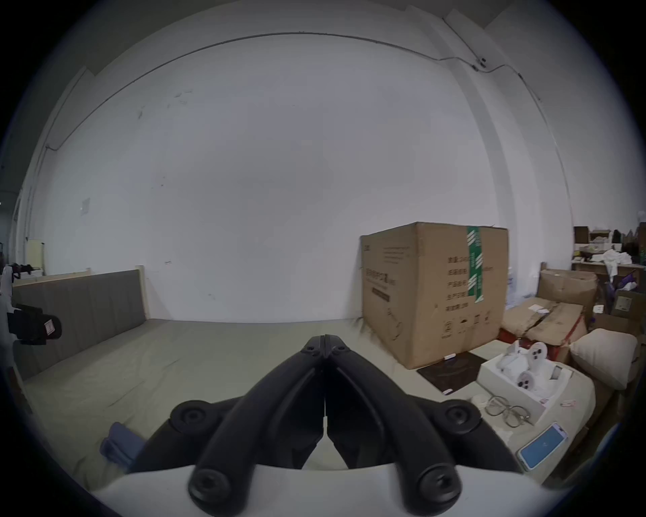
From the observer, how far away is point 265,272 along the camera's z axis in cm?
108.7

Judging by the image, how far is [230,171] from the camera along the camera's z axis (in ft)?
3.400

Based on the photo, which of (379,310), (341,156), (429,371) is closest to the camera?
(429,371)

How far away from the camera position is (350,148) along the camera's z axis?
43.91 inches

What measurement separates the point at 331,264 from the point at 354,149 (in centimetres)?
76.8

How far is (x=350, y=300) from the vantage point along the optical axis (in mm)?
1152

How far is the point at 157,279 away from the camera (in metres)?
0.992

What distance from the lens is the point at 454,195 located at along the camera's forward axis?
1219 mm

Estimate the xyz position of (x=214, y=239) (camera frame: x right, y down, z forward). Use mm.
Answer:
(-658, -115, 1042)

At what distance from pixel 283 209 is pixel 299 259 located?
1.012 feet

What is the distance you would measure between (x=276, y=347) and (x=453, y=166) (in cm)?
177.2

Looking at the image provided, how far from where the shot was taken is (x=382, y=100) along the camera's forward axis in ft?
3.682

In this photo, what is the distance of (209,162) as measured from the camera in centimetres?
101.4

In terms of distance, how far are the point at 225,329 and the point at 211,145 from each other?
1188 millimetres

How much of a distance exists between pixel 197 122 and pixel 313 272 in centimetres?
142.0

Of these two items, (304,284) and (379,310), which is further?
(304,284)

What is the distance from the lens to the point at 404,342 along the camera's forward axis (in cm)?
59.6

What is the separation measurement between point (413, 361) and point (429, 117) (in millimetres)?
1784

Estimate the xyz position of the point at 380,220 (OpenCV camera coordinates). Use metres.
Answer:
(0.361, -0.242, 1.156)

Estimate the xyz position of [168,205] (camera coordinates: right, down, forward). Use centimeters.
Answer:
(-104.9, -35.9, 98.7)

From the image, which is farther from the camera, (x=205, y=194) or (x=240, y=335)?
(x=205, y=194)

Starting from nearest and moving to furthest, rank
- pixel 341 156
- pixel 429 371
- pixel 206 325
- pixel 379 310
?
1. pixel 429 371
2. pixel 379 310
3. pixel 206 325
4. pixel 341 156
